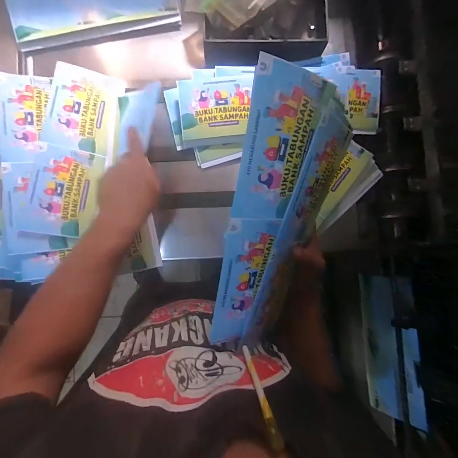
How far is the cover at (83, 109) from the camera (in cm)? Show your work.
Opposite edges: (92, 70), (76, 150)
Real span ≈ 14.8 cm
Apparent span = sqrt((92 - 76)^2 + (150 - 70)^2) = 82 px
Focal length ≈ 270 px
Distance from the camera = focal length * real span / apparent span = 270 * 14.8 / 82 = 48.7 cm
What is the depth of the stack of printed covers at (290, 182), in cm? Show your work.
Opposite edges: (297, 65), (249, 346)
Real span ≈ 35.0 cm
Apparent span = sqrt((297 - 249)^2 + (346 - 65)^2) = 285 px
Distance from the camera = focal length * real span / apparent span = 270 * 35.0 / 285 = 33.2 cm
